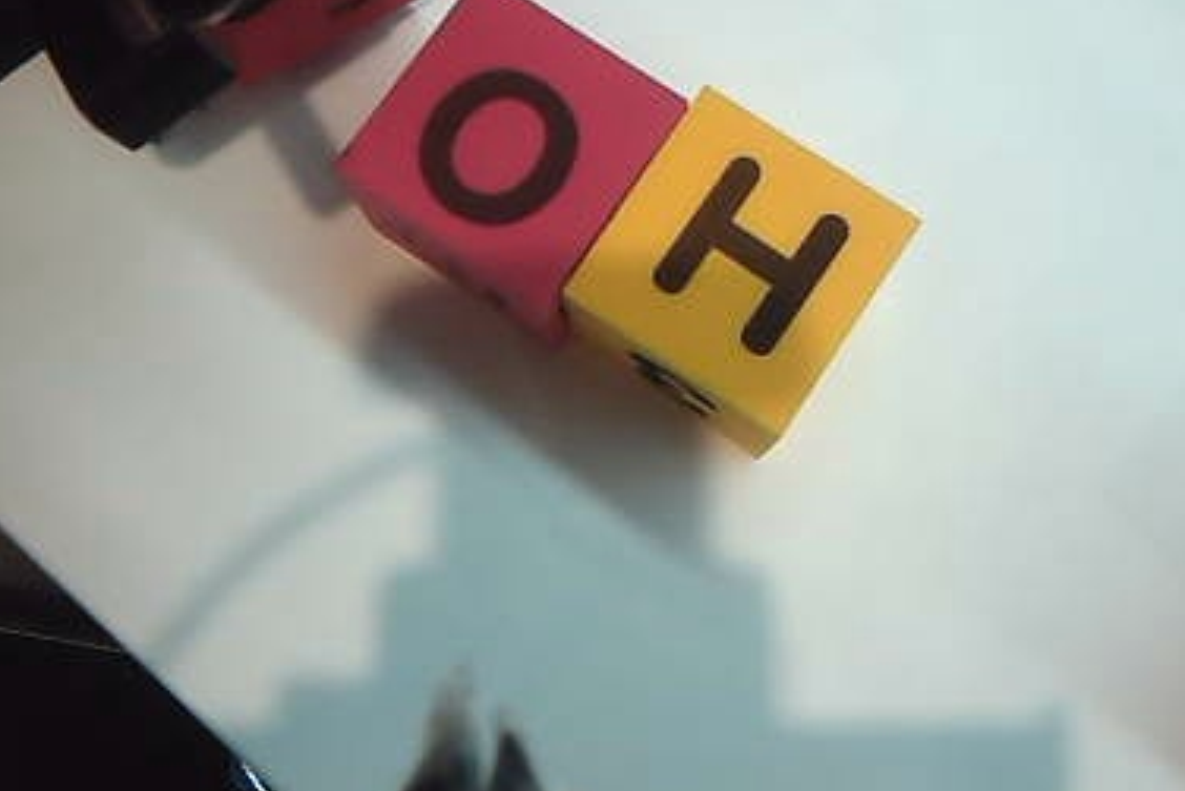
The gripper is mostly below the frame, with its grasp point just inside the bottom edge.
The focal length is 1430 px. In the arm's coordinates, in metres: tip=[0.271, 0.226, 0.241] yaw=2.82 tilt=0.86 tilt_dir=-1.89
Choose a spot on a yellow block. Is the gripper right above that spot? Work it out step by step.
Yellow block: pixel (742, 256)
Going straight down, the gripper lands at: (580, 693)
Offset right in the image ~ 0.029 m
Offset up in the image ~ 0.079 m
Image right, in the arm's axes = (cos(yaw), sin(yaw)) = (cos(2.82), sin(2.82)) = (-0.949, 0.316)
Image up, in the arm's axes = (-sin(yaw), cos(yaw)) = (-0.316, -0.949)
Move = offset right * image right + offset up * image up = 0.029 * (-0.949, 0.316) + 0.079 * (-0.316, -0.949) = (-0.052, -0.066) m
New position = tip + move = (0.271, 0.226) + (-0.052, -0.066) = (0.219, 0.160) m
Distance to move = sqrt((-0.052)**2 + (-0.066)**2) = 0.084 m
Lined up (within 0.02 m)? 0.084 >= 0.02, so no
